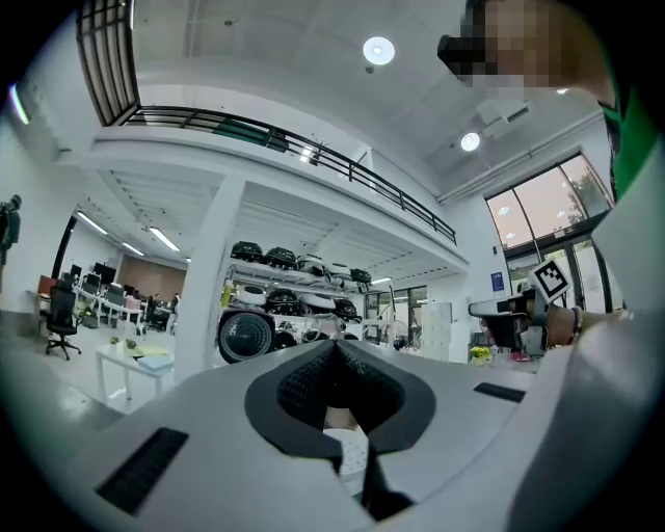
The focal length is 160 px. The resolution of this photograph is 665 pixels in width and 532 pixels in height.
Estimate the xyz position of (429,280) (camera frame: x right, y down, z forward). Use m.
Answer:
(3.318, 0.499, 4.819)

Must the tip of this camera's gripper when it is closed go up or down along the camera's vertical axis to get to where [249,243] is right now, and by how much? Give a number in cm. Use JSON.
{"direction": "up", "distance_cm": 25.7}

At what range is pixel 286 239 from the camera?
3.184 metres

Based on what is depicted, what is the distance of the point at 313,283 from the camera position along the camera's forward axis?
6.551 feet

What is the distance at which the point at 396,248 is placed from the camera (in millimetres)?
3305

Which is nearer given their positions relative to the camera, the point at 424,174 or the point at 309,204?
the point at 309,204

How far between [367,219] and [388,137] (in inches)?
121.47

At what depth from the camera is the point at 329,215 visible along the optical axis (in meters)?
1.926

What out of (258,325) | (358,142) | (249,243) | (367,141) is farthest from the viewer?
(358,142)

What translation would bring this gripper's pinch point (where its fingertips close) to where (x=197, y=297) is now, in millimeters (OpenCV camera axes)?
(-996, 187, 837)

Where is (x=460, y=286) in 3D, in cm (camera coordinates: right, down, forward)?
(373.0, 60.6, 378.4)

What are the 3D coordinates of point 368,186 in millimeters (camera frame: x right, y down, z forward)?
(640, -1380, 2542)

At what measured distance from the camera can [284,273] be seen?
1436 millimetres

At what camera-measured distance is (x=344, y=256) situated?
3.893 meters

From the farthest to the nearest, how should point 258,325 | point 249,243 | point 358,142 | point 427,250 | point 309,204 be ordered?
point 358,142 → point 427,250 → point 309,204 → point 249,243 → point 258,325

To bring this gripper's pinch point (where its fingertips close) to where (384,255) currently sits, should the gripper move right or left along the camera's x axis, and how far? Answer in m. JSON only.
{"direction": "right", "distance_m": 1.285}

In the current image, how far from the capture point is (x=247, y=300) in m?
1.250

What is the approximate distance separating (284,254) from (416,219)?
2275 millimetres

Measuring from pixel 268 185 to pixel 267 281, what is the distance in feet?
3.714

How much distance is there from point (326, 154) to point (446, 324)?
499.6 cm

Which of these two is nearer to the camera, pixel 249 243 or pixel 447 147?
pixel 249 243

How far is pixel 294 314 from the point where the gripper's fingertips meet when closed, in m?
1.426

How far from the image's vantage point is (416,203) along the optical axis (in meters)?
3.226

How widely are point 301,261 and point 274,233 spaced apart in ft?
5.252

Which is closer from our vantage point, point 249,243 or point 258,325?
point 258,325

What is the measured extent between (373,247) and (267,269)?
8.247 feet

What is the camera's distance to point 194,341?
859 millimetres
